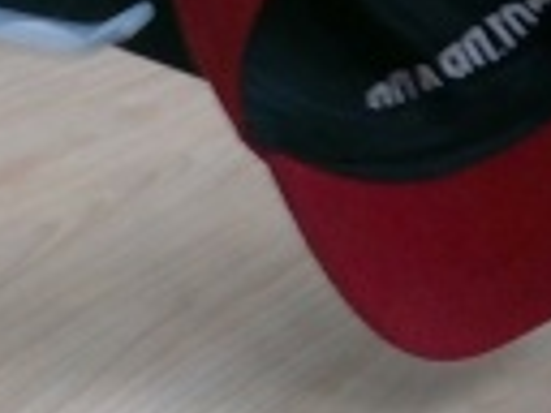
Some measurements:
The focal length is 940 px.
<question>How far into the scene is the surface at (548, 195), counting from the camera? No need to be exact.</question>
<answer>about 36 centimeters</answer>
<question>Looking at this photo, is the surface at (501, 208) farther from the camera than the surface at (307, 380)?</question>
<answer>no</answer>
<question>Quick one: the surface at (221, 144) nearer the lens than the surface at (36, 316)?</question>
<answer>no</answer>
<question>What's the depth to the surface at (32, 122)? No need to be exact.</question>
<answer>about 60 centimeters</answer>
